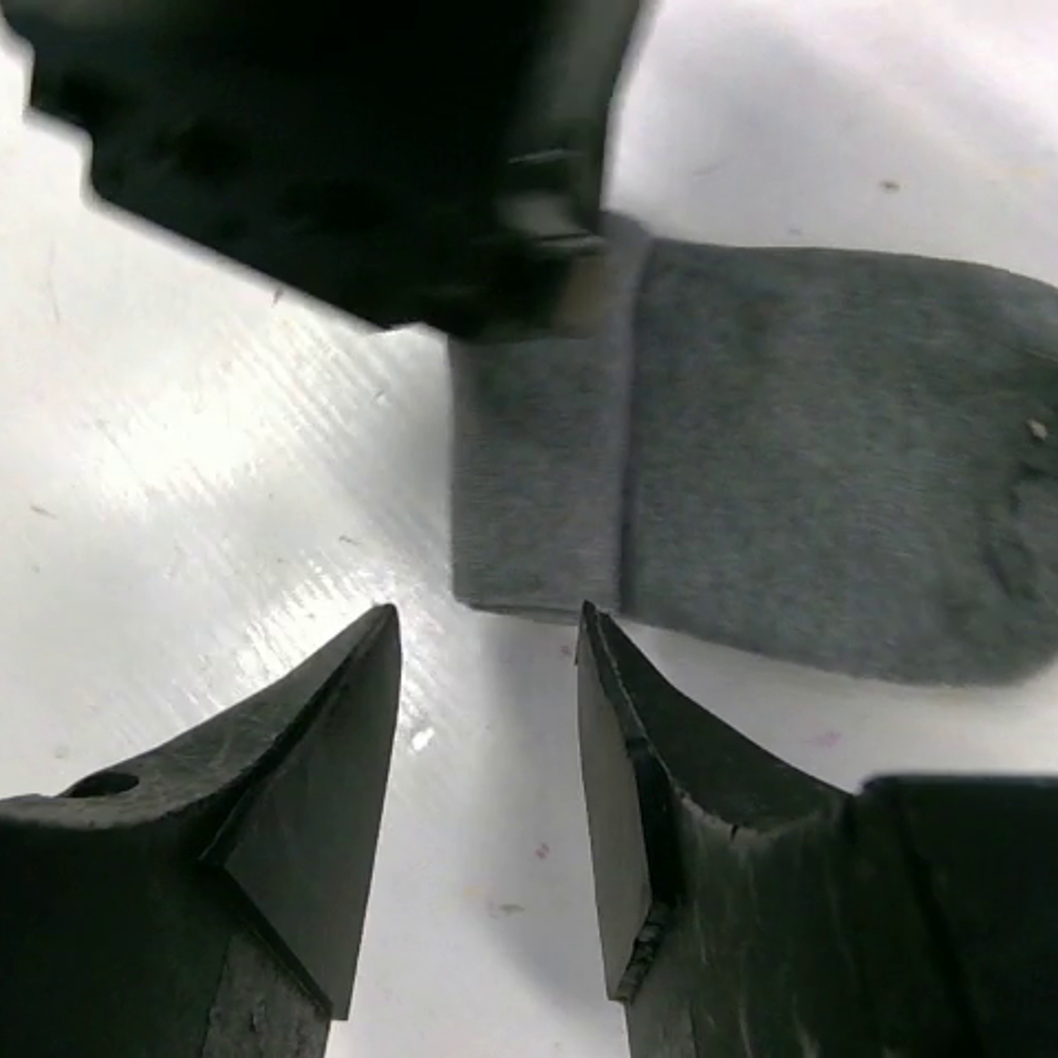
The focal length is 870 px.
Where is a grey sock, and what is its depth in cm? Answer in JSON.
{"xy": [867, 463], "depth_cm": 18.3}
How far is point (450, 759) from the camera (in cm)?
19.0
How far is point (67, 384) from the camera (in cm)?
21.1
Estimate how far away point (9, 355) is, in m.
0.213
